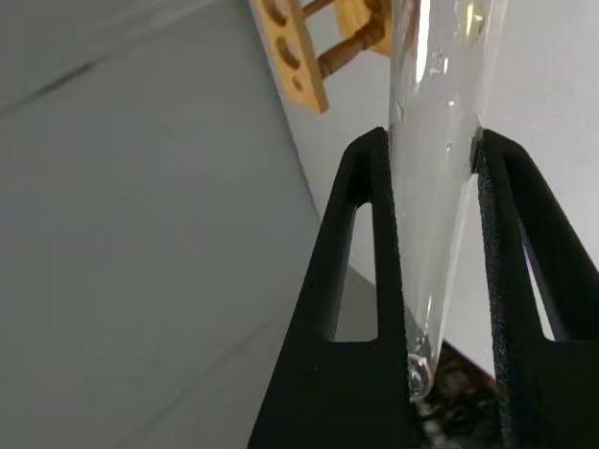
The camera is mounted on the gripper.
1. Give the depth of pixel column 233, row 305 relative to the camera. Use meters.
Close to 0.779 meters.
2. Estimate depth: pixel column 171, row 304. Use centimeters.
The camera is 71.6 centimeters from pixel column 171, row 304.
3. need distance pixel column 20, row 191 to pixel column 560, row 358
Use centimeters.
Roughly 54.8 centimeters.
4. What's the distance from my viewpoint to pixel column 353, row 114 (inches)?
Its depth is about 21.7 inches.
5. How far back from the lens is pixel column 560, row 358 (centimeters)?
Depth: 7.6 centimeters.
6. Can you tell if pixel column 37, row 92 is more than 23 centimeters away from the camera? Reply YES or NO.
YES
